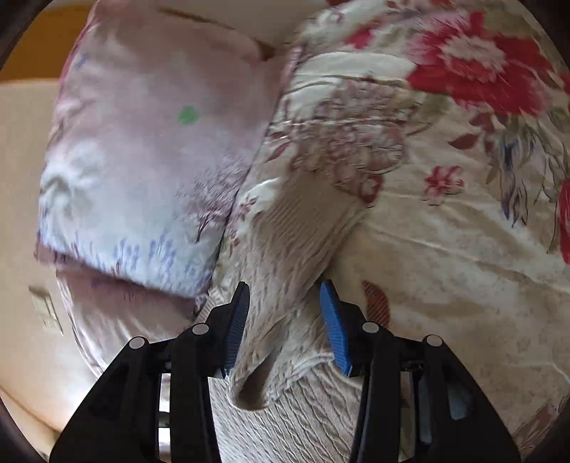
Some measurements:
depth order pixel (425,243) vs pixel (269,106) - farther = pixel (269,106)
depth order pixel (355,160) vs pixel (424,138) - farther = pixel (355,160)
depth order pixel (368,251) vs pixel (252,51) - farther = pixel (252,51)
